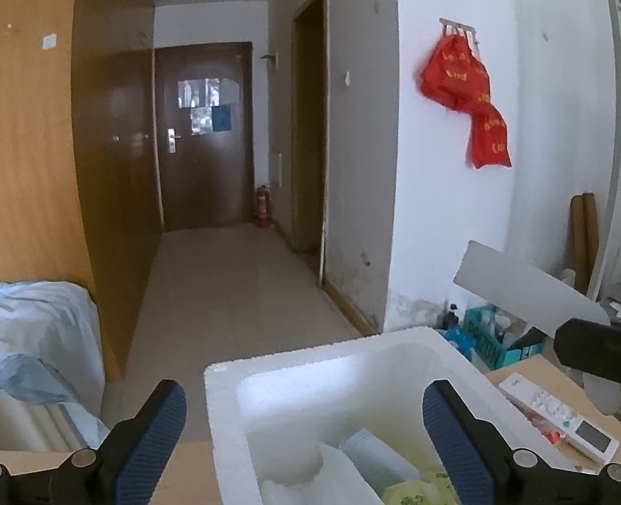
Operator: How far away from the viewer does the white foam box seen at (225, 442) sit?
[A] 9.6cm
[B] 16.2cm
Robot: [B] 16.2cm
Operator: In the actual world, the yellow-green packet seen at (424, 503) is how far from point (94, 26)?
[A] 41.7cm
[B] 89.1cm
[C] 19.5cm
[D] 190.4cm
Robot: [D] 190.4cm
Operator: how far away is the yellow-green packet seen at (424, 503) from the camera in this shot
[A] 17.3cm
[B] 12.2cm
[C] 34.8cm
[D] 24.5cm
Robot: [A] 17.3cm
